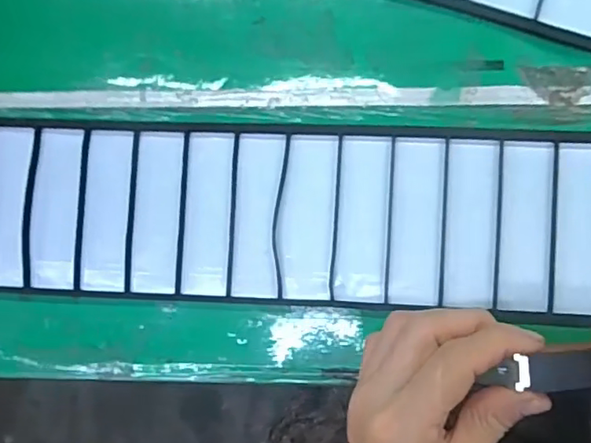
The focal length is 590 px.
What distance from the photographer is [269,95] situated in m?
0.34

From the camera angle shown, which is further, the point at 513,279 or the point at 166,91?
the point at 166,91

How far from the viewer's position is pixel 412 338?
0.774 ft

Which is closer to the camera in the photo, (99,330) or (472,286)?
(472,286)

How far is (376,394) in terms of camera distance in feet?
0.74

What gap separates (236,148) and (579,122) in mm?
183

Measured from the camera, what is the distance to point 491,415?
0.23 meters

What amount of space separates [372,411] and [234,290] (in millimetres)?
123

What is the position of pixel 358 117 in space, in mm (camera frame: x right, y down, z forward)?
(36, -55, 324)

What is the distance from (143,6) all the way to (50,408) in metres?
0.91

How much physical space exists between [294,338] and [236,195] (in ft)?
0.28

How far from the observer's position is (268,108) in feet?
1.10

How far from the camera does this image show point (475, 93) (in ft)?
1.03

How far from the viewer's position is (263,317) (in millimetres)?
317

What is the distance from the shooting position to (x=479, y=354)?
0.21m

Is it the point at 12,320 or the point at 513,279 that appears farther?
the point at 12,320

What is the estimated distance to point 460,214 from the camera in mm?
305

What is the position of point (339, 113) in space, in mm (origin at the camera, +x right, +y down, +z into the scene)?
(26, -57, 327)

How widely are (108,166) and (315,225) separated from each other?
0.12 metres

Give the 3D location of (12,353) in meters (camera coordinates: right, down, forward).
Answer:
(-0.154, 0.074, 0.340)

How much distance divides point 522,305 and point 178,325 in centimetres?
18.5
